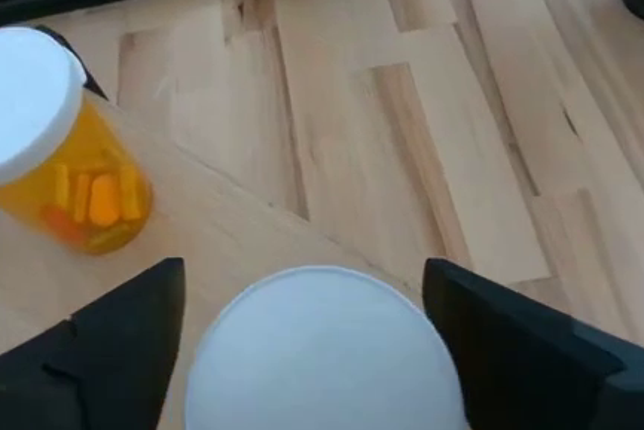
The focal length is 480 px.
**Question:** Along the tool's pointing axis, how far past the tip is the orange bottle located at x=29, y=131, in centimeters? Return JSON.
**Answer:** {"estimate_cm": 1.4}

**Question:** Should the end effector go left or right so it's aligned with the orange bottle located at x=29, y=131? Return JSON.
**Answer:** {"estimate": "left"}

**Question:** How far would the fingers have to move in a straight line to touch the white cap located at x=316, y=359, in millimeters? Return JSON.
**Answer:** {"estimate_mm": 33}

